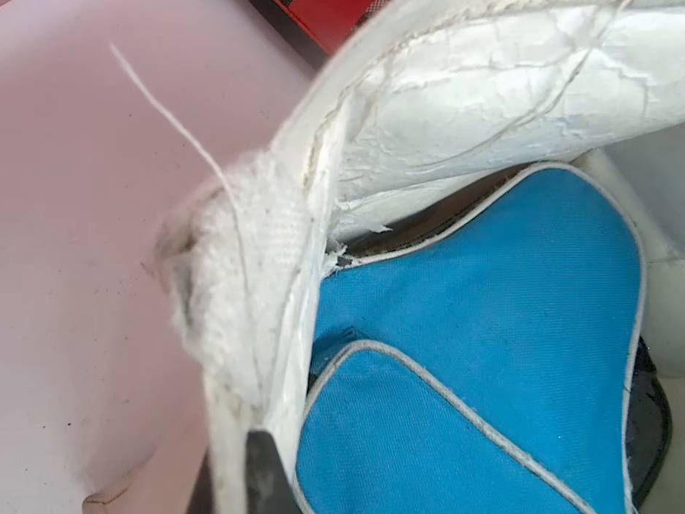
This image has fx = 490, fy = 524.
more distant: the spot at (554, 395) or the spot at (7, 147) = The spot at (7, 147)
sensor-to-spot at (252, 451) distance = 88 mm
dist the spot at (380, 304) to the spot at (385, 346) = 18 mm
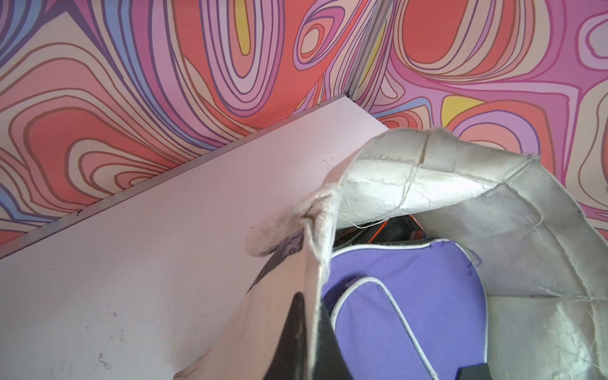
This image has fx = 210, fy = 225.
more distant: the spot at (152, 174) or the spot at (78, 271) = The spot at (152, 174)
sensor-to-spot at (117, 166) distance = 377 mm
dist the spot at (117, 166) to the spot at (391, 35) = 787 mm
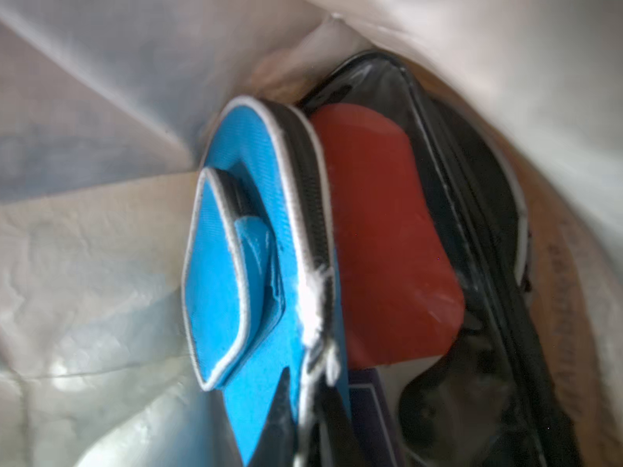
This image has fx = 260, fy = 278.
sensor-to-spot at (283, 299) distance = 86 mm
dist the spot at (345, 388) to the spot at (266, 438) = 27 mm
